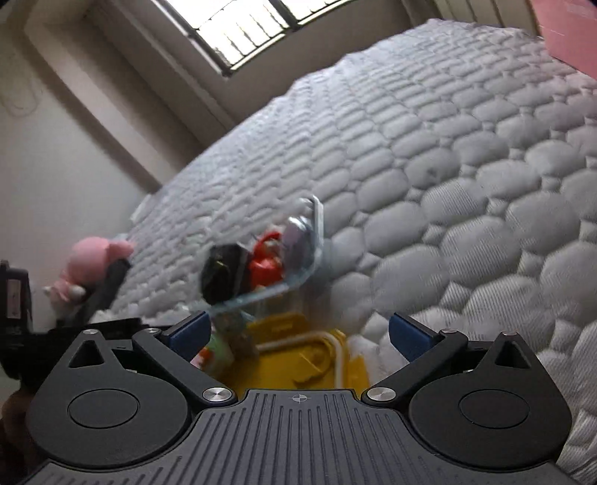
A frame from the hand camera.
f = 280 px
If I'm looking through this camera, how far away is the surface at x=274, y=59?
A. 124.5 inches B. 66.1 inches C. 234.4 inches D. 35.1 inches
B
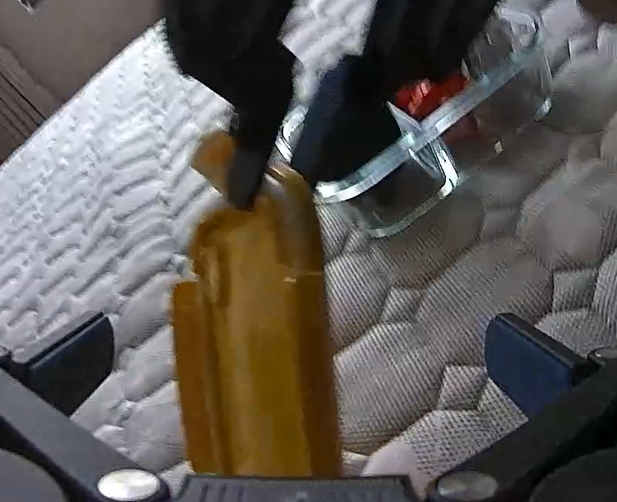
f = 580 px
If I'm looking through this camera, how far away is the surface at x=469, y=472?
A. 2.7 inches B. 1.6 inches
A
